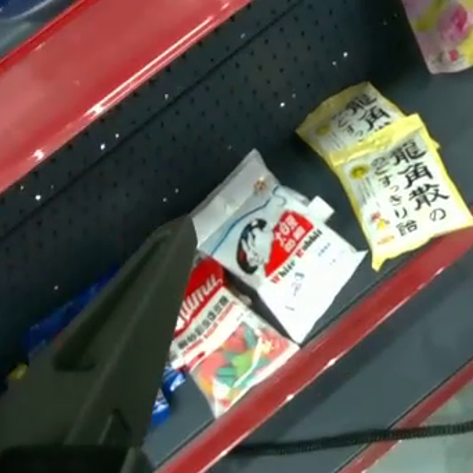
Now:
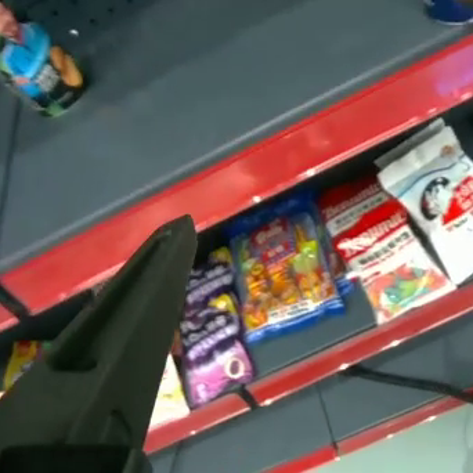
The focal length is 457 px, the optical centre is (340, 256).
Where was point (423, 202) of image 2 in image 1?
[240, 254]
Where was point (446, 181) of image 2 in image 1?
[262, 223]
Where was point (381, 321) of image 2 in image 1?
[218, 413]
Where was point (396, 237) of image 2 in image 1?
[214, 305]
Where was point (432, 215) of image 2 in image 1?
[252, 267]
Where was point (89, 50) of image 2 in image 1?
out of view
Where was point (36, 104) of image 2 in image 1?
out of view
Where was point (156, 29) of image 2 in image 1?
out of view
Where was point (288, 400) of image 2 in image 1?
out of view
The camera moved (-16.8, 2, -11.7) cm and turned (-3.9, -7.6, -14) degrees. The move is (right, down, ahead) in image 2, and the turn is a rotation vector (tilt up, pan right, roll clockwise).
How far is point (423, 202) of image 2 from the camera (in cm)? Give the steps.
Same point in image 1: (240, 254)
Lens distortion: small
Without the rotation = (240, 254) rotated by (3.9, 7.6, 14) degrees = (308, 207)
Parallax in x = 308 - 423 = -115 px
Pixels from centre = 308 - 340 = -32 px
Depth = (focal length · move right - pixels from centre · move ahead) / parallax = (457 · (-16.8) - (-32) · (-11.7)) / (-115) = (-7677.6 - 374.4) / (-115) = -8052 / (-115) = 70.0 cm
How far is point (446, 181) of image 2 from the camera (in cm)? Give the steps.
Same point in image 1: (262, 223)
Lens distortion: small
Without the rotation = (262, 223) rotated by (3.9, 7.6, 14) degrees = (336, 182)
Parallax in x = 336 - 446 = -110 px
Pixels from centre = 336 - 340 = -4 px
Depth = (focal length · move right - pixels from centre · move ahead) / parallax = (457 · (-16.8) - (-4) · (-11.7)) / (-110) = (-7677.6 - 46.8) / (-110) = -7724.4 / (-110) = 70.2 cm
